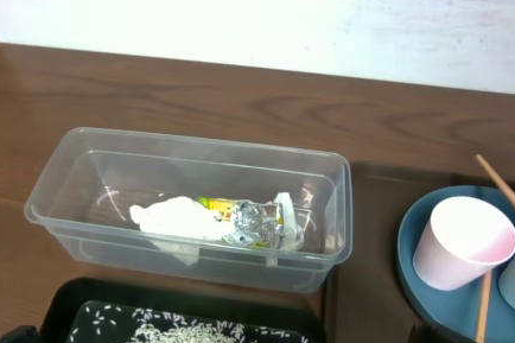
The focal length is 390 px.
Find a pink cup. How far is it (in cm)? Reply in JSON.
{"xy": [468, 241], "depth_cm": 38.7}
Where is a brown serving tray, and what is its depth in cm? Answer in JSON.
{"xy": [370, 316], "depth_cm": 40.3}
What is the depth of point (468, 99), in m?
0.601
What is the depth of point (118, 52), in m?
0.698
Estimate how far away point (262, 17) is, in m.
0.592
